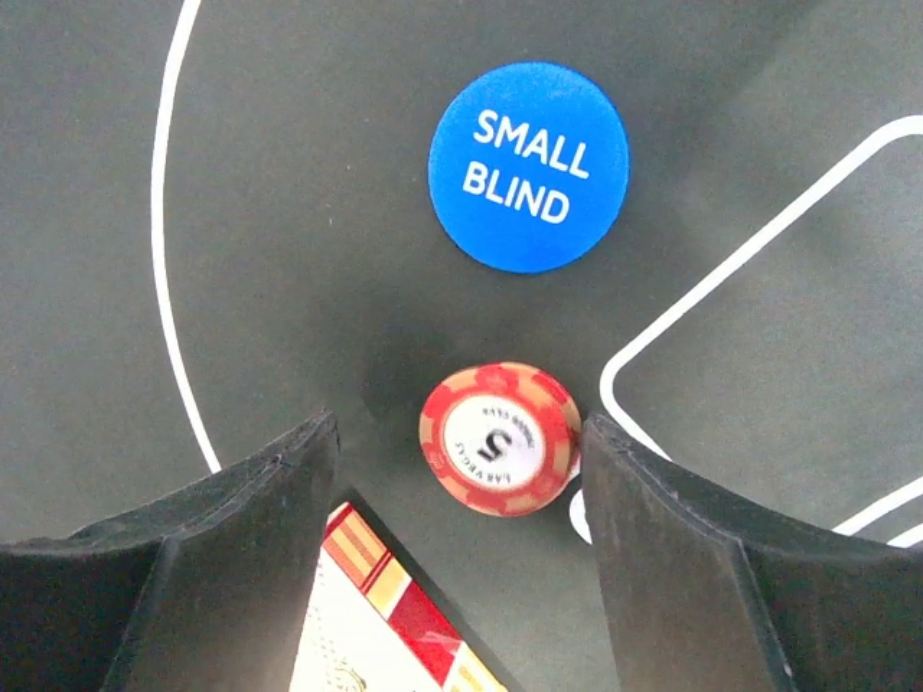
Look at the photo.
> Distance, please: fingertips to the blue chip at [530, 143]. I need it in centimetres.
7.3 cm
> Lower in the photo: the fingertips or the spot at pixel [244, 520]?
the spot at pixel [244, 520]
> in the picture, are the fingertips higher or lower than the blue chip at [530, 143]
lower
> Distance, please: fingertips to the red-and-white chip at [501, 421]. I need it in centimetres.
1.3 cm
